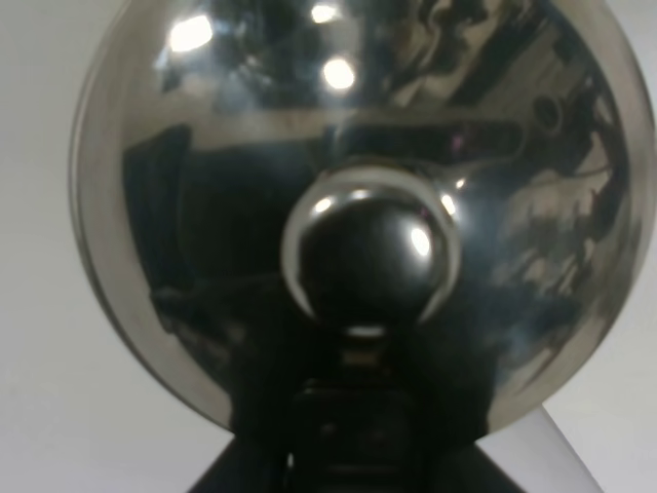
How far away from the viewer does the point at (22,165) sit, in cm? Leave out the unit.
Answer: 29.4
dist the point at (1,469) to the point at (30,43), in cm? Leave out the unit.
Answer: 22.1
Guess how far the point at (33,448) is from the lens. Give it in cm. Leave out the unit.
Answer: 34.0
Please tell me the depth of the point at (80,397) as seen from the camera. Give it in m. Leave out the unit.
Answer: 0.341
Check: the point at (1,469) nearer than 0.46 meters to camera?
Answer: yep
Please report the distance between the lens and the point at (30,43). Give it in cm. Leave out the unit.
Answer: 27.9
